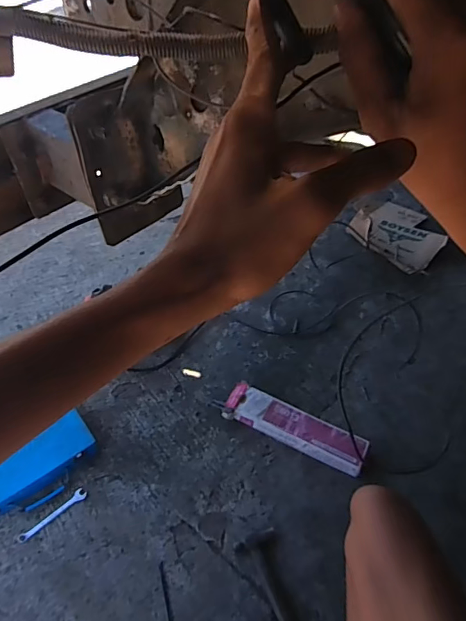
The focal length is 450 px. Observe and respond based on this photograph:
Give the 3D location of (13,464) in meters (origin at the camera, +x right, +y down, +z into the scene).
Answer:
(-0.465, 0.326, 0.908)

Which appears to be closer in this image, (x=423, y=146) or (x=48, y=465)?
(x=423, y=146)

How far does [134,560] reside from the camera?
2.739ft

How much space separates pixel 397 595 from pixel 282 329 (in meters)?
0.767

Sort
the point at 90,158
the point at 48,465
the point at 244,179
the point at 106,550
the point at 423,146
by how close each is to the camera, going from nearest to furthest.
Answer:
the point at 244,179 → the point at 423,146 → the point at 90,158 → the point at 106,550 → the point at 48,465

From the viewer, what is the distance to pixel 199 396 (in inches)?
43.44

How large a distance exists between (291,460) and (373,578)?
0.378 metres

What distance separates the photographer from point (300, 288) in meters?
1.367

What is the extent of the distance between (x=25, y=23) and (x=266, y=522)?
0.889 m

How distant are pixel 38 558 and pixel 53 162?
731 mm

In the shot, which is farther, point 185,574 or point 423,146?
point 185,574

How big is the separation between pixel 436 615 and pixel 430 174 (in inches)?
22.07

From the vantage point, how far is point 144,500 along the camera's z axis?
92.4 centimetres

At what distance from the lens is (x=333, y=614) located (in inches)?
30.31

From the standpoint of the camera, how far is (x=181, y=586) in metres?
0.805

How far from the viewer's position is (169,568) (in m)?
0.825

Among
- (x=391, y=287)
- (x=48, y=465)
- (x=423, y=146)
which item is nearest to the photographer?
(x=423, y=146)

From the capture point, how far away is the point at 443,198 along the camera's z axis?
248 mm

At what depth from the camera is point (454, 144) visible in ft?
0.729

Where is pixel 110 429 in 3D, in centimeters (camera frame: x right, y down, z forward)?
(-29.0, 28.0, 103.0)

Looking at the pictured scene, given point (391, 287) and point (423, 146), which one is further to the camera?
point (391, 287)

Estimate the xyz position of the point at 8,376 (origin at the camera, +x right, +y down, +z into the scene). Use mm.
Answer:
(-95, 28, 184)

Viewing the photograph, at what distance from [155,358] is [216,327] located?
0.638 feet
